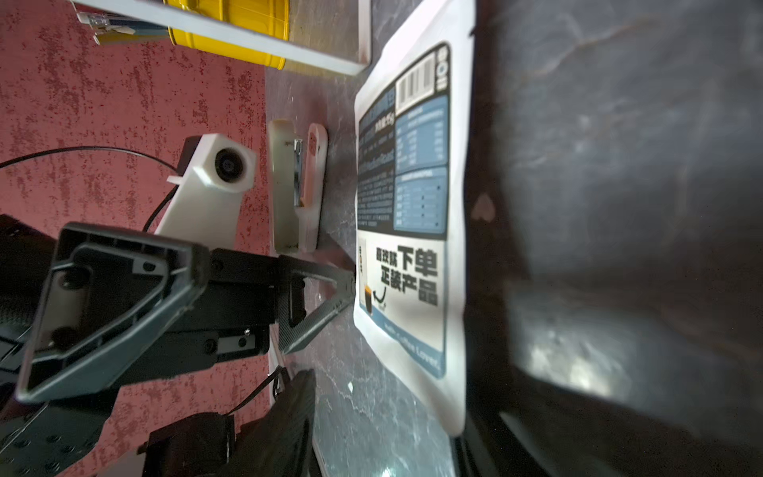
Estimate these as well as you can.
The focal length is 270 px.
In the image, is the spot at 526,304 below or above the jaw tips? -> The spot at 526,304 appears above the jaw tips in the image.
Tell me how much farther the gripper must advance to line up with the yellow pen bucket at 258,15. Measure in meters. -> 0.294 m forward.
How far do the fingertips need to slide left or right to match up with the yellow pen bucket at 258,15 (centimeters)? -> Something like 13.1 cm to the left.
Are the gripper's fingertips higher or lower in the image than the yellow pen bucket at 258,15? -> The gripper's fingertips are lower in the image.
